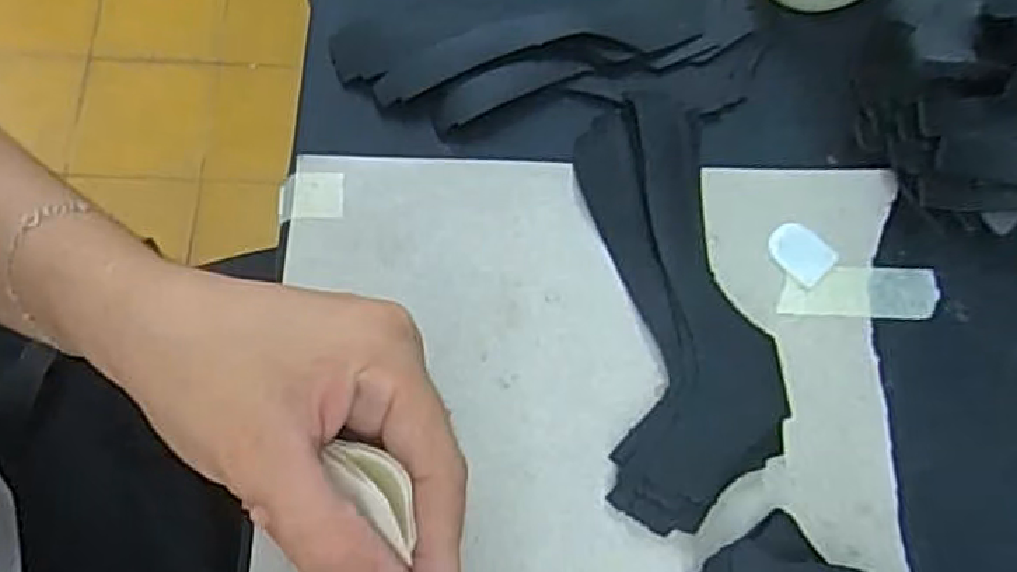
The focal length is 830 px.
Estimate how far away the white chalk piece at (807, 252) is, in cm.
38.5
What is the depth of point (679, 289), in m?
0.36
